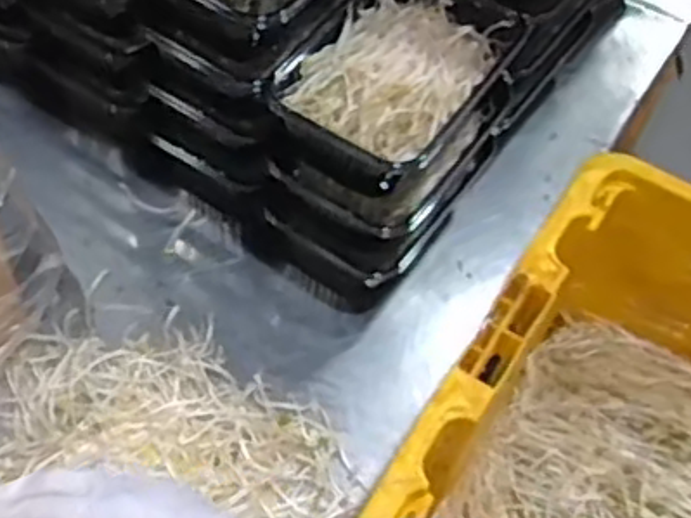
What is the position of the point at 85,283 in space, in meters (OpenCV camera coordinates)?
(-0.207, 0.020, 0.775)

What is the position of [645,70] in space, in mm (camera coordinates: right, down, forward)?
(281, -180, 986)

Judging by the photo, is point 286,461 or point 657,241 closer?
point 286,461

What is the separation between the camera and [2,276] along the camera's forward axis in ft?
2.209

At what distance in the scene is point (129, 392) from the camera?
0.723m

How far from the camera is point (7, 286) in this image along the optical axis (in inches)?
26.86

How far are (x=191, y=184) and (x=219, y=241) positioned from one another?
57mm

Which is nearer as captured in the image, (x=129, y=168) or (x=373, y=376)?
(x=373, y=376)

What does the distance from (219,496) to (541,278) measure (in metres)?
0.273

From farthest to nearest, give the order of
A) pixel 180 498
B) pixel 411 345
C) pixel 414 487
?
pixel 411 345, pixel 414 487, pixel 180 498

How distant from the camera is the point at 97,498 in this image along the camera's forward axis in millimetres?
415

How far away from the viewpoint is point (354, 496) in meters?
0.710

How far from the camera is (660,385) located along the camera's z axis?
910mm

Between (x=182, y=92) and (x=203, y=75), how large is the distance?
0.030 meters

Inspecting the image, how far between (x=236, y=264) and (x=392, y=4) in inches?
9.64

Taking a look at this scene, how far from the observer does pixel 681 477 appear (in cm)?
87.3

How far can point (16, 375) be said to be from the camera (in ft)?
2.382

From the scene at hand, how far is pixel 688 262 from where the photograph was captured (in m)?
0.849

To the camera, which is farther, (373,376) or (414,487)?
(373,376)

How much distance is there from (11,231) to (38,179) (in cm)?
20.0

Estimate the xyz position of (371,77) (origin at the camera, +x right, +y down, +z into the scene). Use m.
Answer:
(0.017, -0.123, 0.679)

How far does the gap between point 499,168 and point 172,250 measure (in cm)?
29.5

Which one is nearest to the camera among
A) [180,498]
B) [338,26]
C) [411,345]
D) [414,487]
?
[180,498]
